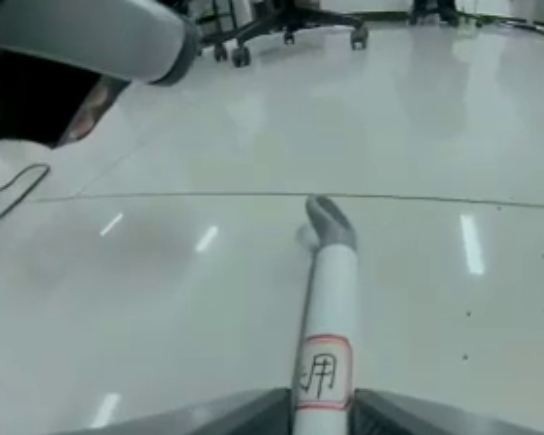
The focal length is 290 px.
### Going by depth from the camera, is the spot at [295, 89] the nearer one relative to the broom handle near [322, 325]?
No.

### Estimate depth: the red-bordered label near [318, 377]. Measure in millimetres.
106 mm.

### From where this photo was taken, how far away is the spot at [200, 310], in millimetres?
162 mm.

